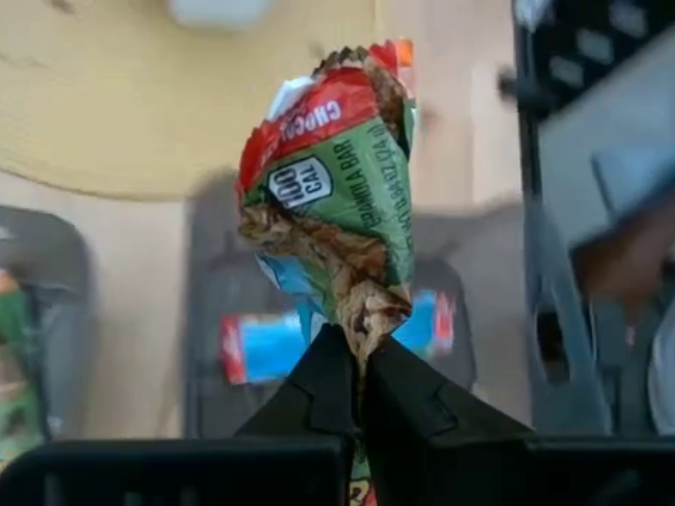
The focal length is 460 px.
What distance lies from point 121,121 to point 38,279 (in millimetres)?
116

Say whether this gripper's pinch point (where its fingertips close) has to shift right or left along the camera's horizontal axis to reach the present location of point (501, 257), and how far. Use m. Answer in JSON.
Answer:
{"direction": "right", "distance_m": 0.116}

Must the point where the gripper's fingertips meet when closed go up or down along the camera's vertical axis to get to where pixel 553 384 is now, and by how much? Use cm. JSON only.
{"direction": "down", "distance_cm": 6.6}

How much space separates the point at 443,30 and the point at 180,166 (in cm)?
27.4

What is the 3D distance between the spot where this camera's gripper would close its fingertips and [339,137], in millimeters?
48

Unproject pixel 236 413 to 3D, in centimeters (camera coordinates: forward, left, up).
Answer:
(24.5, 5.5, -8.8)

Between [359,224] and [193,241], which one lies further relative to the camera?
[193,241]

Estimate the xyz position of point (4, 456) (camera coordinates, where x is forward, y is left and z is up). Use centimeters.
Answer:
(18.4, 14.4, -8.8)

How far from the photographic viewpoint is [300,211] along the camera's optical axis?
9.4 cm

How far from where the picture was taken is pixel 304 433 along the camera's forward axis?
5.9 cm

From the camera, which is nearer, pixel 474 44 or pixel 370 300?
pixel 370 300

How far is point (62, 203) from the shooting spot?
9.89 inches

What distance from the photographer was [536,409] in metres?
0.305

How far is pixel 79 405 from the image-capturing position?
22.0 centimetres

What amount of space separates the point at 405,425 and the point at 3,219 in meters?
0.178

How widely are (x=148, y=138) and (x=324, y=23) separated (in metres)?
0.175

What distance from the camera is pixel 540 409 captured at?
0.996 feet

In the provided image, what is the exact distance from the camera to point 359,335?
0.089 metres

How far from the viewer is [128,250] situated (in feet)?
0.838

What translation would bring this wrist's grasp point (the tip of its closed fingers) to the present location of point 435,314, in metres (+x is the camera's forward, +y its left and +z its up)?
(0.180, -0.059, -0.018)

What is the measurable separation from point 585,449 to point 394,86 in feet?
0.242

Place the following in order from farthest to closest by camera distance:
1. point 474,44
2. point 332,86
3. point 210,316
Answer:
point 474,44
point 210,316
point 332,86

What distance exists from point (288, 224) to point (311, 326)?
2.8 centimetres

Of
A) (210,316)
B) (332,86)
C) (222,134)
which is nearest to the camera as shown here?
(332,86)

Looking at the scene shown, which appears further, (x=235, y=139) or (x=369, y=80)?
(x=235, y=139)

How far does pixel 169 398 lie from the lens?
0.779 feet

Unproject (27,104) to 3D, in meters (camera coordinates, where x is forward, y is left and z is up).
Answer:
(0.261, 0.188, 0.090)
